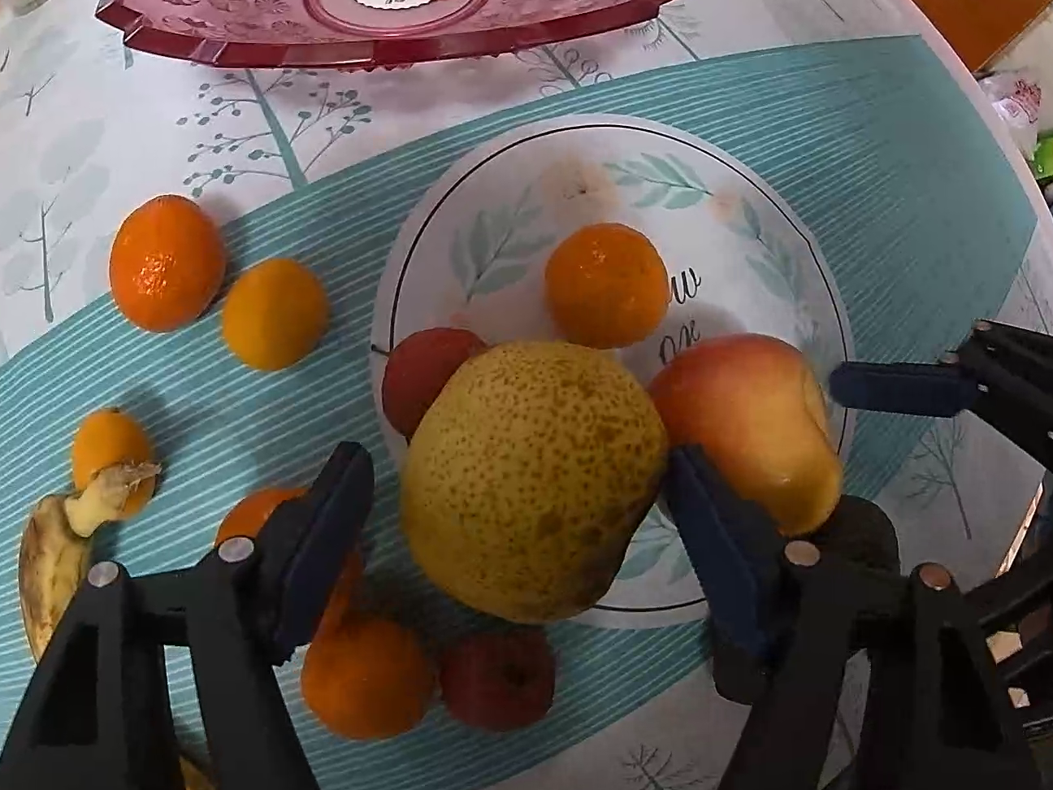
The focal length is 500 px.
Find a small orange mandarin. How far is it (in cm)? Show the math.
Position in the image: (606, 284)
Endpoints: (593, 225), (619, 348)
Apparent size = √((619 - 593)² + (348 - 225)²) = 126 px
Real size ≈ 3.8 cm
Distance = focal length · real size / apparent size = 500 · 3.8 / 126 = 15.1 cm
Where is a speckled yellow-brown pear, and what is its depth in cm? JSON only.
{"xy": [533, 479], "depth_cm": 9.1}
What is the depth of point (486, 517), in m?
0.091
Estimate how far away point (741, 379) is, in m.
0.118
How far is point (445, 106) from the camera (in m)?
0.193
